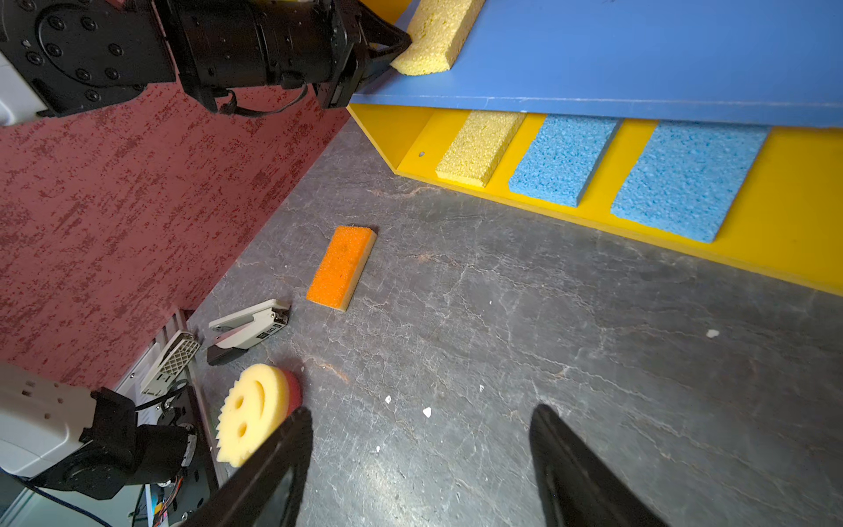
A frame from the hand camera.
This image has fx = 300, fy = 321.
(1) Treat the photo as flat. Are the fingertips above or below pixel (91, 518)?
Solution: above
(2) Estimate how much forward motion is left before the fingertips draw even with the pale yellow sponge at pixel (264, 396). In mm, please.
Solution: 181
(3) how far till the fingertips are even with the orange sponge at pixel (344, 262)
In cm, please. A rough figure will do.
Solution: 31
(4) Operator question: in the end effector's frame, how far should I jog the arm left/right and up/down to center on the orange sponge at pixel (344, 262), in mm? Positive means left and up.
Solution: [+104, -104]
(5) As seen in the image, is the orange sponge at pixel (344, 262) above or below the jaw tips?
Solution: above
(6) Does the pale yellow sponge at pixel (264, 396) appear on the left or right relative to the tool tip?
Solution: left
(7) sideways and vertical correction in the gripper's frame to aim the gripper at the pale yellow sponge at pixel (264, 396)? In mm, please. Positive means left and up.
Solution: [+180, -205]
